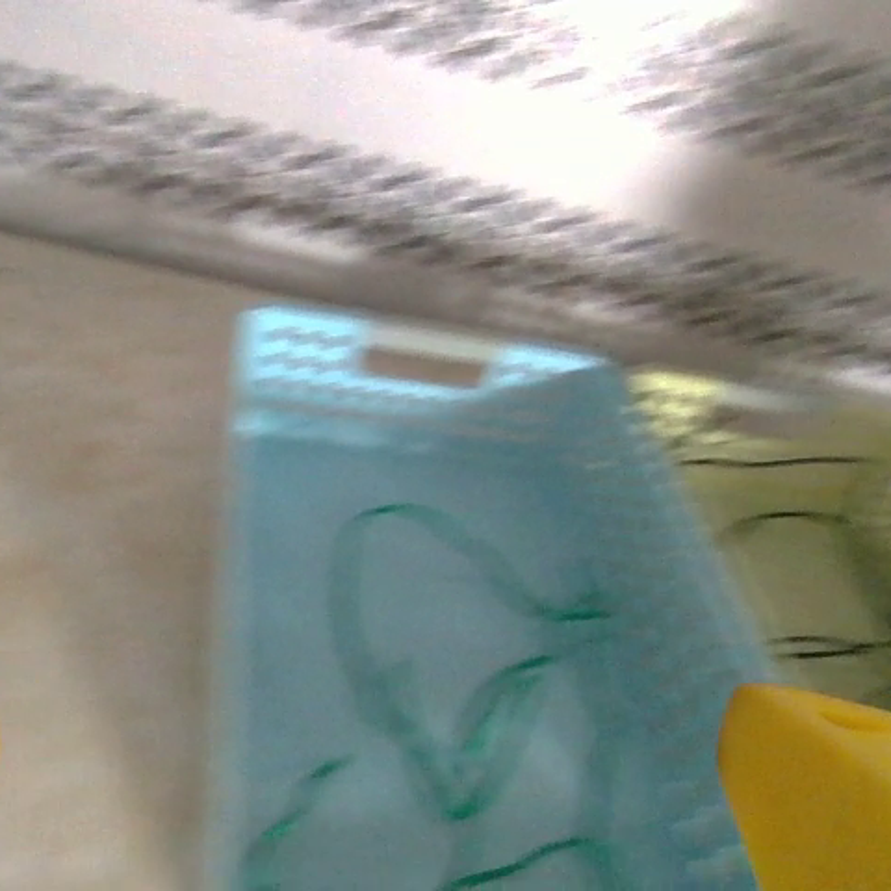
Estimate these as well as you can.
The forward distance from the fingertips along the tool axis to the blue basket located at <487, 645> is 210 millimetres.
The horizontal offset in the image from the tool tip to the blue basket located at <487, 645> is 65 millimetres to the right.
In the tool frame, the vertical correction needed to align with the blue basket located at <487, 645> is 169 millimetres down.
